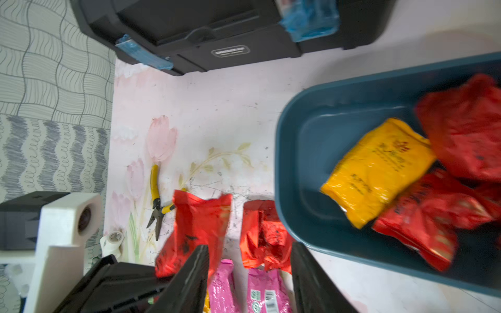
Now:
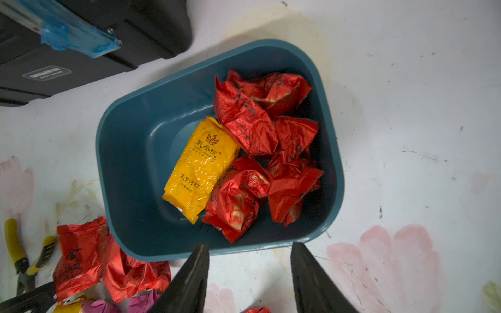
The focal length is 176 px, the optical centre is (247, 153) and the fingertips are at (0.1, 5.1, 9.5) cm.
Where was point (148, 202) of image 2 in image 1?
[293, 187]
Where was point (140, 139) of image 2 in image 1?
[297, 126]
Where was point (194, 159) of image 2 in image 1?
[372, 161]
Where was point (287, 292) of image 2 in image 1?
out of view
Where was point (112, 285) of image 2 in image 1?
[246, 252]
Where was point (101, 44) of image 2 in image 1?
[318, 29]
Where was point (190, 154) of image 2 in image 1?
[369, 155]
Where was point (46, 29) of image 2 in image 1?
[299, 11]
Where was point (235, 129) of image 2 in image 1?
[464, 144]
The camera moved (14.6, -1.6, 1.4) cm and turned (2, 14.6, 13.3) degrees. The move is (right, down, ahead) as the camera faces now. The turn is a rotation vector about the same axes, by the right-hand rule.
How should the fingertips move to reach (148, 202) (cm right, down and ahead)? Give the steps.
In image 1: (293, 187)
Lens distortion: small
Corrected for the turn = (293, 187) rotated by (-2, -14.6, -13.3) degrees = (255, 186)
Disparity in x = 255 − 148 = 107 px
Pixels from centre = 255 − 247 = 8 px
Depth = (focal length × move right − pixels from centre × move ahead) ÷ disparity = (176 × 14.6 − 8 × 1.4) ÷ 107 = (2569.6 − 11.2) ÷ 107 = 2558.4 ÷ 107 = 23.9 cm
Right of the camera ≈ -13.5 cm
Down from the camera ≈ 6.3 cm
From the fingertips = (right, down, depth) − fingertips = (-13.5, 6.3, 23.9) − (0.1, 5.1, 9.5) = (-13.6, 1.2, 14.4) cm
Is that point where the fingertips would close? no
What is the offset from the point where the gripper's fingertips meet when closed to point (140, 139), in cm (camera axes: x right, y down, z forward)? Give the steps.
In image 1: (297, 126)
Lens distortion: small
Corrected for the turn = (297, 126) rotated by (-2, -14.6, -13.3) degrees = (245, 128)
Disparity in x = 245 − 140 = 105 px
Pixels from centre = 245 − 247 = -2 px
Depth = (focal length × move right − pixels from centre × move ahead) ÷ disparity = (176 × 14.6 − (-2) × 1.4) ÷ 105 = (2569.6 − (-2.8)) ÷ 105 = 2572.4 ÷ 105 = 24.5 cm
Right of the camera ≈ -15.0 cm
Down from the camera ≈ -1.8 cm
From the fingertips = (right, down, depth) − fingertips = (-15.0, -1.8, 24.5) − (0.1, 5.1, 9.5) = (-15.1, -6.9, 15.0) cm
Is that point where the fingertips would close? no
